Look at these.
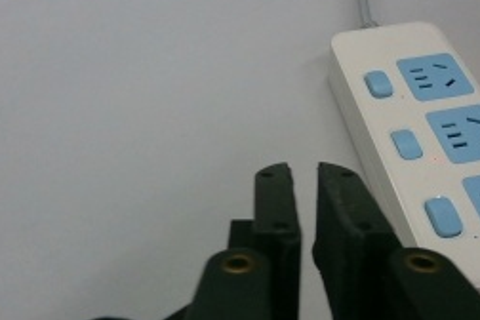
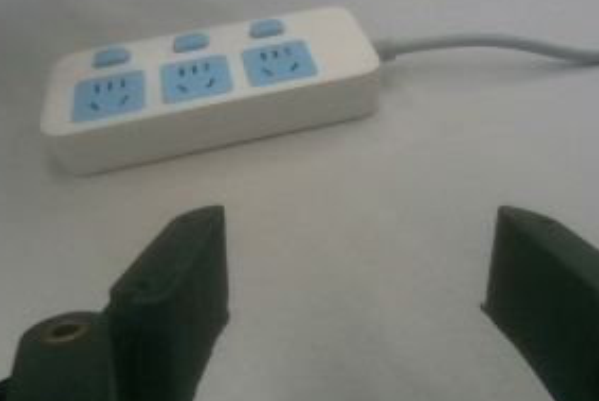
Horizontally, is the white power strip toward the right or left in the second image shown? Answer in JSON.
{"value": "left"}
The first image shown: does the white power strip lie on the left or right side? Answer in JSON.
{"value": "right"}
